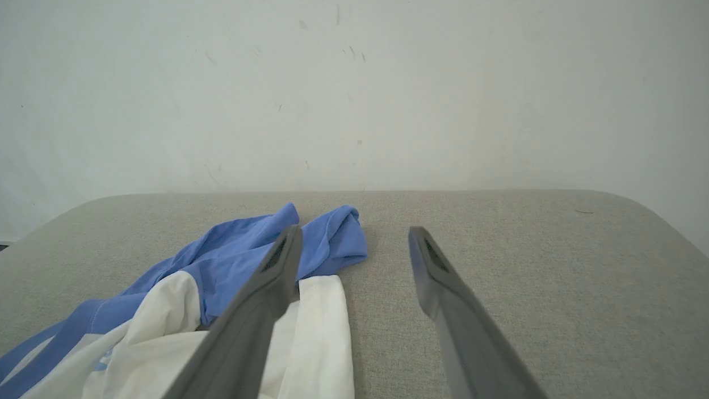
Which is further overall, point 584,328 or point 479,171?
point 479,171

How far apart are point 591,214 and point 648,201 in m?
0.301

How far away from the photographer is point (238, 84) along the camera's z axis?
0.557 metres

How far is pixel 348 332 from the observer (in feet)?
0.739

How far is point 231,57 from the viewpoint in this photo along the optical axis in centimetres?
53.0

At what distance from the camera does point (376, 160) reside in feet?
1.934

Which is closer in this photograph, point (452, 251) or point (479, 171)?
point (452, 251)

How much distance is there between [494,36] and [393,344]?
0.465 m

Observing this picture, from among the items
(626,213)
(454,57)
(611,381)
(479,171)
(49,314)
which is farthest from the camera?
(479,171)

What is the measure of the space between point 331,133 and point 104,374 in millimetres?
480

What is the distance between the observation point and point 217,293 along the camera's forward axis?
0.260 metres

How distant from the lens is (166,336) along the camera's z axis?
228mm

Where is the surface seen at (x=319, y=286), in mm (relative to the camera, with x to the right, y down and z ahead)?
(-34, 83, 267)

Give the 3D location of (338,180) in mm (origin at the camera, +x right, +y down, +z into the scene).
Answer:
(-38, -42, 635)

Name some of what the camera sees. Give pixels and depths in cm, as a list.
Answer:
- garment (233, 278): 26.5 cm

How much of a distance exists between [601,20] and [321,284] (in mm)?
540

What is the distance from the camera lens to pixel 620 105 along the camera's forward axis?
17.49 inches

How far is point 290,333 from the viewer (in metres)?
0.236
